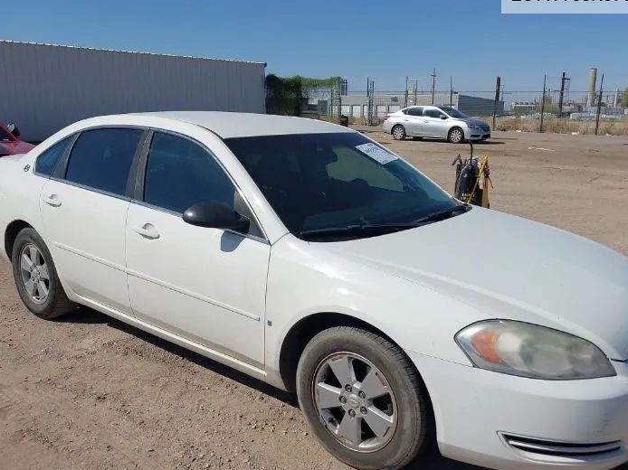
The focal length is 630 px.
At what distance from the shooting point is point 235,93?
1151 inches

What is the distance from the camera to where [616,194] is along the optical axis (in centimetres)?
1114

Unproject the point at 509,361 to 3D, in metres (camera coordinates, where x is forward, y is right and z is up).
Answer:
(2.45, 0.77, -0.50)

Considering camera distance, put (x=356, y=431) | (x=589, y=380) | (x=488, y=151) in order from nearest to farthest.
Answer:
(x=589, y=380) → (x=356, y=431) → (x=488, y=151)

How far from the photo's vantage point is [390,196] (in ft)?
12.5

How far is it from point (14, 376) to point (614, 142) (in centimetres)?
2723

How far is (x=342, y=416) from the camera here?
296cm

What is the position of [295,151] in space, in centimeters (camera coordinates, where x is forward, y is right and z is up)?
(373, -11, 49)

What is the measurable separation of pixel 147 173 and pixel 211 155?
20.5 inches

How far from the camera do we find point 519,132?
116 feet

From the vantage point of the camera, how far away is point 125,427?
3284mm

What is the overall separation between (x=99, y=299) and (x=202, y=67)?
24680mm

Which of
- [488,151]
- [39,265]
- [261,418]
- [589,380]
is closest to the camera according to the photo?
[589,380]

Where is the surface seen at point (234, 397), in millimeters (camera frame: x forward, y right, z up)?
(3616, -454, -933)

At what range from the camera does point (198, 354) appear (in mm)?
4160

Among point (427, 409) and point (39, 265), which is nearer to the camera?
point (427, 409)

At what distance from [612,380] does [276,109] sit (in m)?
31.9

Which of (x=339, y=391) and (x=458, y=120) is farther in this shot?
(x=458, y=120)

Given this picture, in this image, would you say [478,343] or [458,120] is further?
[458,120]

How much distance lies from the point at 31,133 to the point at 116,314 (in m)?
19.9

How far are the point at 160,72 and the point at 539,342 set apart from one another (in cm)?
2497

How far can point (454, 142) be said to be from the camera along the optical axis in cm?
2451

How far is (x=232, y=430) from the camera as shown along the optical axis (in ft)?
10.7
